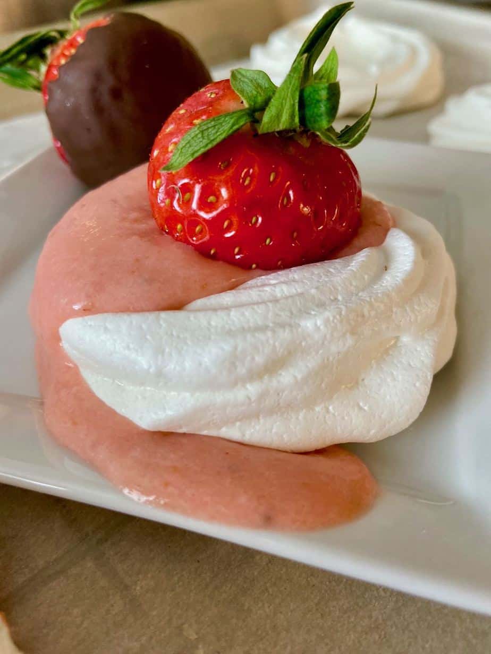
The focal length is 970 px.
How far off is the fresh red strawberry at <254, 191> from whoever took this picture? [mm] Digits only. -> 166
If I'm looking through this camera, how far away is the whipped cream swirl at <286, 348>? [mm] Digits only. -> 162
